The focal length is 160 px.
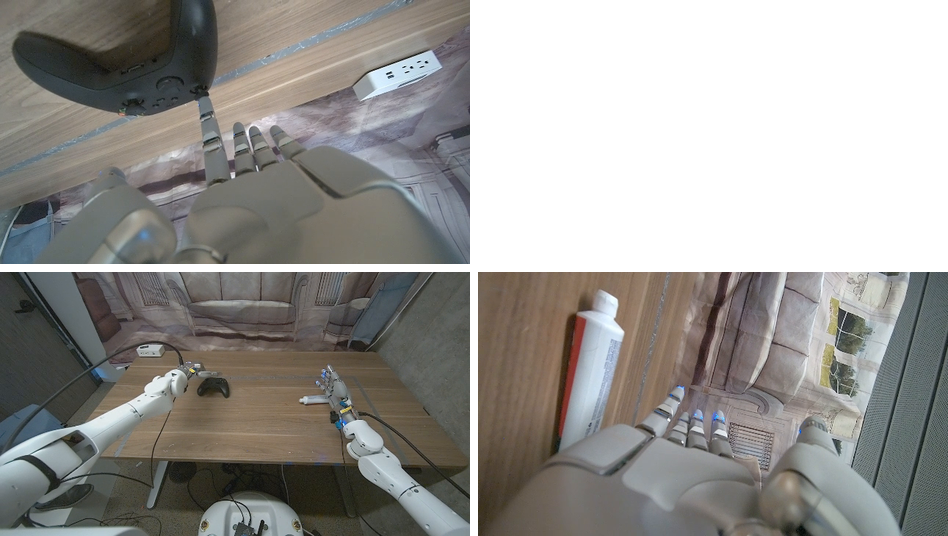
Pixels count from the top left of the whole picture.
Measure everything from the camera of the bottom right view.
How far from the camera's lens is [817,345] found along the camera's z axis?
1.986ft

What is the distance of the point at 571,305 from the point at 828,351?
0.733 m

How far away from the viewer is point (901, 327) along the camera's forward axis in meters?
1.232

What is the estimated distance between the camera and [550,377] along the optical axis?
137mm

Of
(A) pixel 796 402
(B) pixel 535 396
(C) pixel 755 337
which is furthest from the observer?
(A) pixel 796 402

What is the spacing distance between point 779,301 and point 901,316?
138.4 cm

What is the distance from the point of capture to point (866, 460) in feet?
4.104

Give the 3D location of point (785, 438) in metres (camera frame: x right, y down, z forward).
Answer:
(0.283, 0.106, 0.669)

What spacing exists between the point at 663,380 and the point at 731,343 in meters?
0.261

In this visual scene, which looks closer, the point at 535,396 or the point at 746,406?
the point at 535,396

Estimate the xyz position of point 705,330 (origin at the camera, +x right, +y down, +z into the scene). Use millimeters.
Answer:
(-38, -265, 591)

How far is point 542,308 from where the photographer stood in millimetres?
119

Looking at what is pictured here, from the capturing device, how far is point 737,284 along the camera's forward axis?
0.598 m

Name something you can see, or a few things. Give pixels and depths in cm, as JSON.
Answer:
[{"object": "tube", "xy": [588, 374], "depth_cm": 14.9}]

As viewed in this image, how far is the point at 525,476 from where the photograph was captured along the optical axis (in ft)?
0.451

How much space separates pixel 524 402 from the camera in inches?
4.81

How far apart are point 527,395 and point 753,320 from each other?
23.33 inches

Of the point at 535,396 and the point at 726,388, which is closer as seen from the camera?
the point at 535,396
